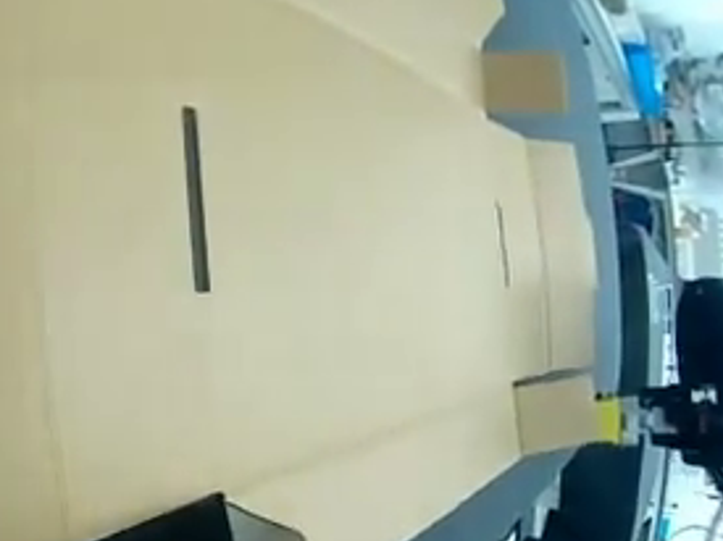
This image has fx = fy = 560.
> Pixel (385, 135) — depth? [inches] Number only.
7.6
> At what distance from the camera does pixel (450, 403) appear? [inches] Number only.
8.6
> Compute the depth of the blank located at (156, 193) in camera coordinates. [inches] Number only.
4.4
